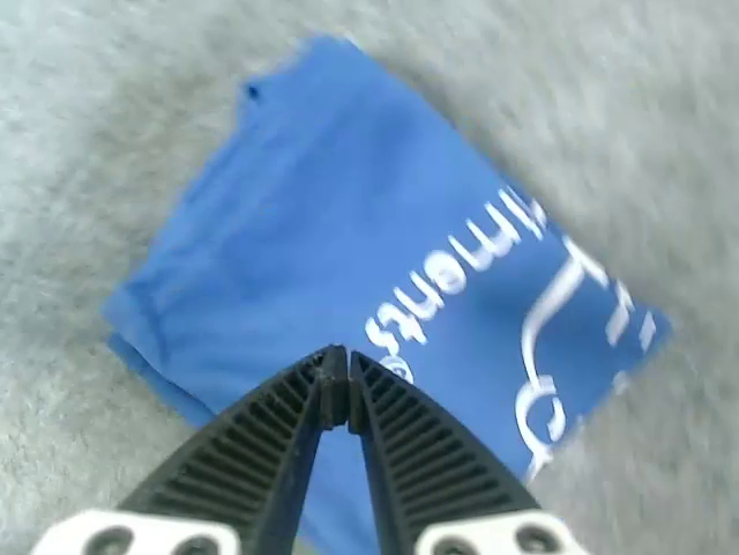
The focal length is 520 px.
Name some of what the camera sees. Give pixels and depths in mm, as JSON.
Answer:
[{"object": "blue shirt", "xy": [348, 221], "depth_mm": 201}]

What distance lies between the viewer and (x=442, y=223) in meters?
0.20

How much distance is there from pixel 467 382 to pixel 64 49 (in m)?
0.20

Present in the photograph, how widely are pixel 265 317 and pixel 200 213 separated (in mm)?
48

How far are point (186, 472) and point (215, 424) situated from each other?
1.2 centimetres

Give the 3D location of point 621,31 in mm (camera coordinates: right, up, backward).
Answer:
(90, 92, -194)

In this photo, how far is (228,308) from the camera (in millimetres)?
207

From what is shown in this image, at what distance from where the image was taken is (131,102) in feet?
0.66

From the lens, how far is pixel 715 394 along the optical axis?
0.21 metres

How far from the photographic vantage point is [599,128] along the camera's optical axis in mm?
198

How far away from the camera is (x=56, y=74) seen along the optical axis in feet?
0.66

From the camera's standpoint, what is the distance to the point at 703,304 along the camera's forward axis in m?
0.20

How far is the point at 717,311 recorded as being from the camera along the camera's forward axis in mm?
204

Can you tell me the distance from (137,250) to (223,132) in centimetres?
5.8

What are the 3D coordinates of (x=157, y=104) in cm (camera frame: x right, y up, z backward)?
(-8.6, 6.7, -20.2)
